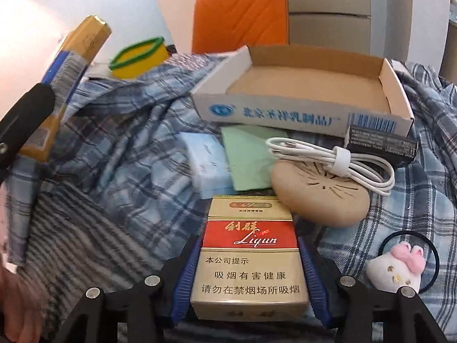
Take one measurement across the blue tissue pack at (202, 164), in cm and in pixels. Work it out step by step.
Physical span ≈ 3.5 cm
Edges: (190, 168), (226, 157)
Apparent span = √((226 − 190)² + (168 − 157)²) = 38 px
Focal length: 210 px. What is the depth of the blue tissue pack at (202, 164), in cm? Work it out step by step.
Distance from the camera = focal length × physical span ÷ apparent span = 210 × 3.5 ÷ 38 = 19.3 cm
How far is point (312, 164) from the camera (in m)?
0.161
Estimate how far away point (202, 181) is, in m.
0.173
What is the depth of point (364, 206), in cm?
14.0
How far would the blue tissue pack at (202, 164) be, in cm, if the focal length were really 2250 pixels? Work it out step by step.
Distance from the camera = focal length × physical span ÷ apparent span = 2250 × 3.5 ÷ 38 = 207.2 cm
